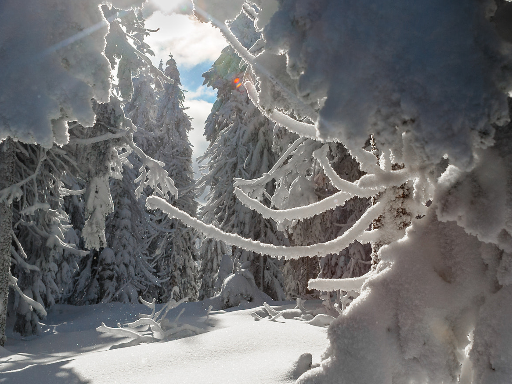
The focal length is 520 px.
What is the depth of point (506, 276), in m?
2.181
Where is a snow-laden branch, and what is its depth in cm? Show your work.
Location: (264, 246)
Edge pixels: (146, 207), (358, 237)
Span in pixels = sqrt((358 - 146)^2 + (237 - 207)^2) = 214 px
Actual span: about 101.4 cm
Depth = focal length * actual span / span in pixels = 520 * 101.4 / 214 = 246.4 cm
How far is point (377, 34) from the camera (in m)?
1.953
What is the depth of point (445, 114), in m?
1.896
